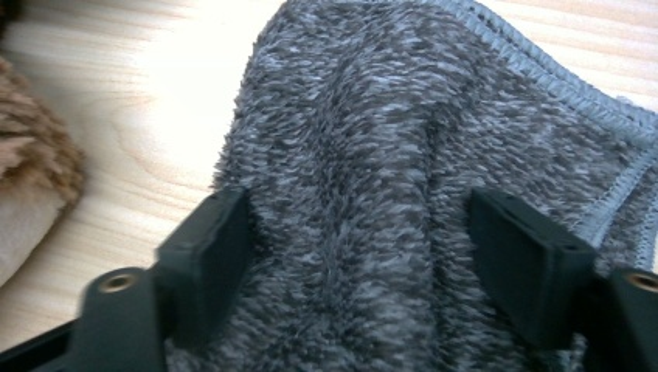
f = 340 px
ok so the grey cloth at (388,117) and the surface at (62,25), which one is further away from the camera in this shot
the surface at (62,25)
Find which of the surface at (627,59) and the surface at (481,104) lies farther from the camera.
the surface at (627,59)
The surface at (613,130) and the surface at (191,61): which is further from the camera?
the surface at (191,61)
